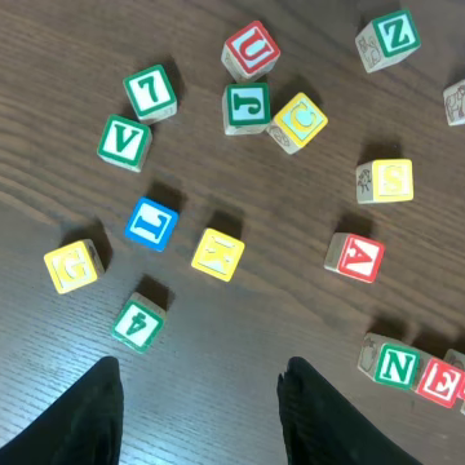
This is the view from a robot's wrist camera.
Q1. The spot occupied by the red-faced cube located at x=251, y=53 is where the yellow cube located at x=216, y=258 needs to end up; what move in the camera's left/right, up/down and forward/back directions gets it there?
A1. right by 25 mm, up by 146 mm and back by 1 mm

Q2. The gripper's maximum opening is 70 mm. Is the red-faced cube located at x=251, y=53 narrow enough to go between the fingers? Answer yes or no.
A2. yes

Q3. Does the yellow cube located at x=216, y=258 measure under 10 mm across? Answer yes or no.
A3. no

